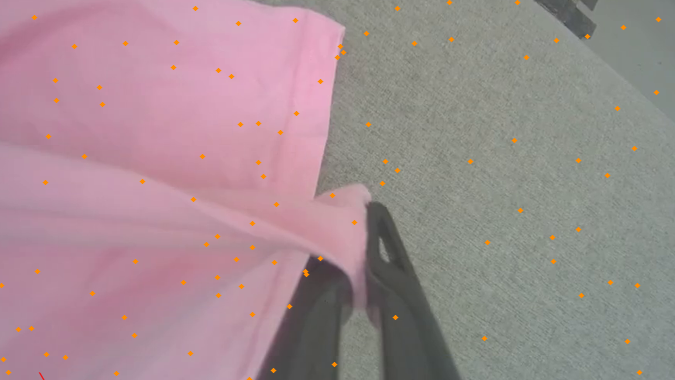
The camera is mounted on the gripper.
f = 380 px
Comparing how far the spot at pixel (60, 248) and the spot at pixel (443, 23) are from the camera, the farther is the spot at pixel (443, 23).
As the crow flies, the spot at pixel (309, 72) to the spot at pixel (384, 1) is 6.8cm.
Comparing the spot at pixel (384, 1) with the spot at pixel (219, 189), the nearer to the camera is the spot at pixel (219, 189).
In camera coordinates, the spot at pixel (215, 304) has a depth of 15.2cm.
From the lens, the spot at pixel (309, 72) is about 18.5cm away.
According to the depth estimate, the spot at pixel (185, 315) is 15.1cm from the camera.
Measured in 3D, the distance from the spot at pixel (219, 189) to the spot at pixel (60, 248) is 6.3cm.
